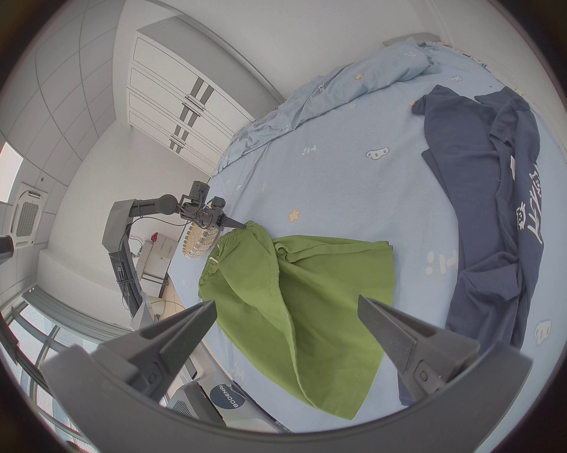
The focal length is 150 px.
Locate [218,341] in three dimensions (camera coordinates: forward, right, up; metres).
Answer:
(0.340, -0.177, -0.317)

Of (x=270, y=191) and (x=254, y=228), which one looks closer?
(x=254, y=228)

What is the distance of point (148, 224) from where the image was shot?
8.483 ft

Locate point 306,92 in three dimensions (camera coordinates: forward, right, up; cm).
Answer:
(57.9, 11.6, 64.4)

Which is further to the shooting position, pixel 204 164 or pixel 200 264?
pixel 204 164

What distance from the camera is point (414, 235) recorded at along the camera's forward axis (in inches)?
7.08

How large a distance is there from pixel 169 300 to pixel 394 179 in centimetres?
356.0

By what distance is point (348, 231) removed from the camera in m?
0.258

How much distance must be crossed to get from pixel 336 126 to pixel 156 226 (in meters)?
3.692

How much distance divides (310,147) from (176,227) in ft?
11.812

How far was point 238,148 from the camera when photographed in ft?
3.092

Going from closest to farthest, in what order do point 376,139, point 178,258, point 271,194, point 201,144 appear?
point 376,139
point 271,194
point 178,258
point 201,144

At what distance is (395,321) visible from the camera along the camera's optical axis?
54 millimetres

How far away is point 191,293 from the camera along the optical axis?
0.575 m

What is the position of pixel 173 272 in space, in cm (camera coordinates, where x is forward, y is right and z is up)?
(91.6, -77.0, -32.6)

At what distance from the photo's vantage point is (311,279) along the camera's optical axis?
0.785 ft

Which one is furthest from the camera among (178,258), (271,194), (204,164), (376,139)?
(204,164)

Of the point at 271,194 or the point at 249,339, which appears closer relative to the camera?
the point at 249,339

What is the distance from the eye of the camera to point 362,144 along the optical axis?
1.042 ft

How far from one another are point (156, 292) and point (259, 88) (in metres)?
4.112

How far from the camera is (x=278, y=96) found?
1356mm

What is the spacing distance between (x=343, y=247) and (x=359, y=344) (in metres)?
0.144

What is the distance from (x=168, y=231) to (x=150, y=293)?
57.50 inches
